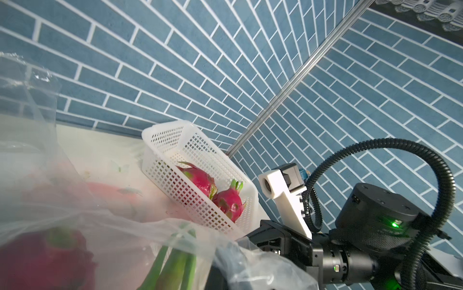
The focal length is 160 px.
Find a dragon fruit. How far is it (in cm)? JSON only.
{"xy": [227, 199], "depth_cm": 43.4}
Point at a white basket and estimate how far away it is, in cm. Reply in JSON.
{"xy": [176, 141], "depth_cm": 54.7}
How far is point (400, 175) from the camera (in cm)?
54.1
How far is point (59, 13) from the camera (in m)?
0.27
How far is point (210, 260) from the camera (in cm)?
8.0
